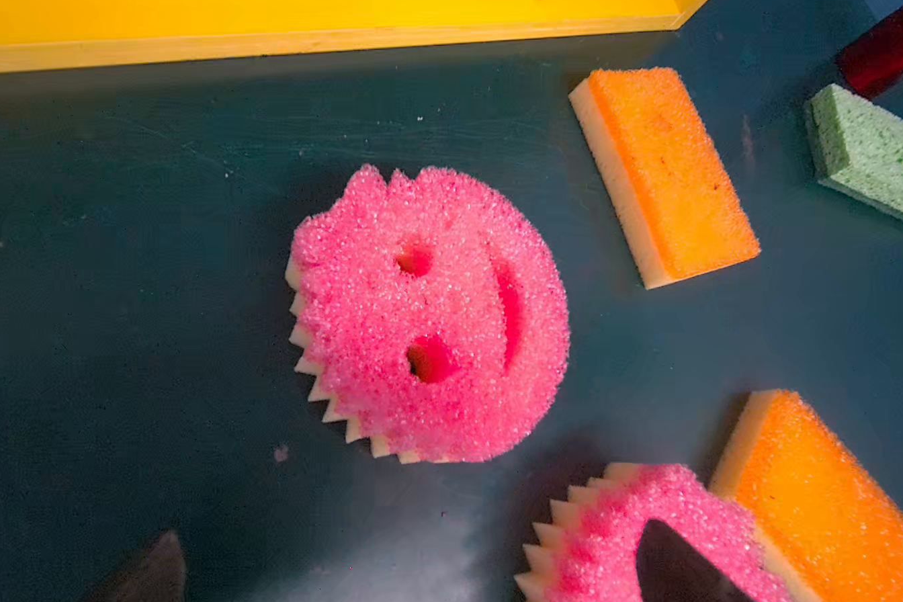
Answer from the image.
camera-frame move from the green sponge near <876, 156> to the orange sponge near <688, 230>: 185 millimeters left, 59 millimeters down and 85 millimeters back
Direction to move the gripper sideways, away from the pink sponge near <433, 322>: left.
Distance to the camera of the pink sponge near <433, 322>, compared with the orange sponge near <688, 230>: closer.
